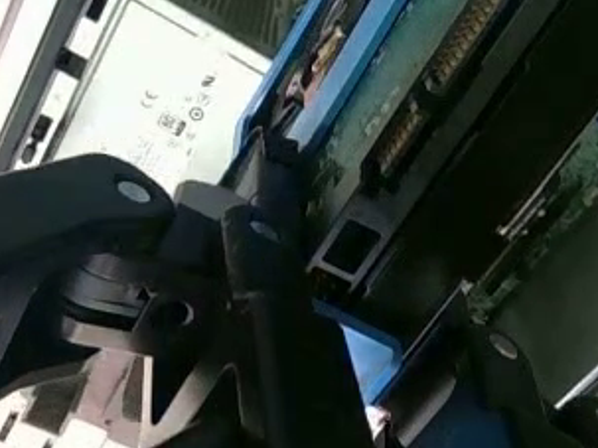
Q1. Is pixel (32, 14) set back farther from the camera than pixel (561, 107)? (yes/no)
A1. yes

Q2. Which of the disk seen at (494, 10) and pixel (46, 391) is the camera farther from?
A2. pixel (46, 391)

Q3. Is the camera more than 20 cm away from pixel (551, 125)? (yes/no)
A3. no

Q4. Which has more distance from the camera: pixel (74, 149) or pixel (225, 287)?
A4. pixel (74, 149)

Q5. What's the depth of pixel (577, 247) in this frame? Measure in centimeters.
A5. 53.8

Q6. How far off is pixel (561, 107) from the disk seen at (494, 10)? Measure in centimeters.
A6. 1.7

